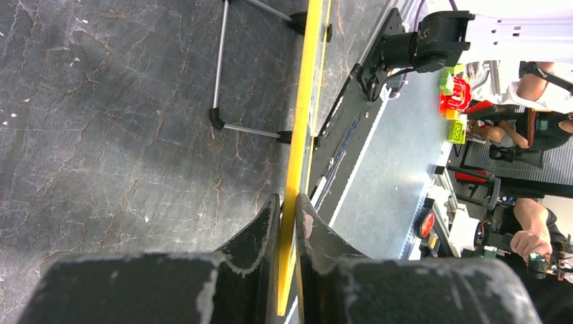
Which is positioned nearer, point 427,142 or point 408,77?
point 408,77

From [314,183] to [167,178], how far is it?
0.784ft

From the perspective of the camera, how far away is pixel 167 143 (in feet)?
0.96

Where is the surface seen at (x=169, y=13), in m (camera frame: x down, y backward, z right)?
(-0.145, -0.279, -0.117)

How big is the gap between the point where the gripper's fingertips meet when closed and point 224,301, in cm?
11.4

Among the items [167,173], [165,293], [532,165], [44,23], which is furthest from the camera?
[532,165]

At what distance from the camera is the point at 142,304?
0.104 feet

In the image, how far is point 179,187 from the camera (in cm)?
30.6

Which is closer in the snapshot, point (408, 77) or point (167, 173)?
point (167, 173)

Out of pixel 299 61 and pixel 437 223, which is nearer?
pixel 299 61

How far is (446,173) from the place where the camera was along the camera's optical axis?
89.3 centimetres

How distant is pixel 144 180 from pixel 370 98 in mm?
422

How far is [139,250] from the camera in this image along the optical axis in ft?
0.93

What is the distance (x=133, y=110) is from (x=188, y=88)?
0.06m

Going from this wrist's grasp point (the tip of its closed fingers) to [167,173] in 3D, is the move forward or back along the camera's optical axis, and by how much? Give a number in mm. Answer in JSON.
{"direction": "forward", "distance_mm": 146}

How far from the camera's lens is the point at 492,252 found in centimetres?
101.7

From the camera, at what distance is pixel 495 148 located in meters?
3.42

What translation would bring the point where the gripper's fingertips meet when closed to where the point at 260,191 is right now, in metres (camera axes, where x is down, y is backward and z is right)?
(0.019, -0.239, -0.039)

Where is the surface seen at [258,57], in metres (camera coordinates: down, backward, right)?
(-0.131, -0.360, -0.040)

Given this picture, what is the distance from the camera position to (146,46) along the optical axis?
10.53 inches

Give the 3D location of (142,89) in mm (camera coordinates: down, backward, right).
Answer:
(-68, -269, -138)

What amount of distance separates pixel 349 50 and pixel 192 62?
0.30 m

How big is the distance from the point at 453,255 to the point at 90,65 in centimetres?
114.1

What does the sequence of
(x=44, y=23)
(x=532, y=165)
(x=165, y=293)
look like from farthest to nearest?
1. (x=532, y=165)
2. (x=44, y=23)
3. (x=165, y=293)

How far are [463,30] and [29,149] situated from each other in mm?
559

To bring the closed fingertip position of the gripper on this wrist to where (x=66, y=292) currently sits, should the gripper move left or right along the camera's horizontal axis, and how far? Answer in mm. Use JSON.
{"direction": "left", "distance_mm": 23}

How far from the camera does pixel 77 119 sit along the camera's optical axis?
23.6 centimetres
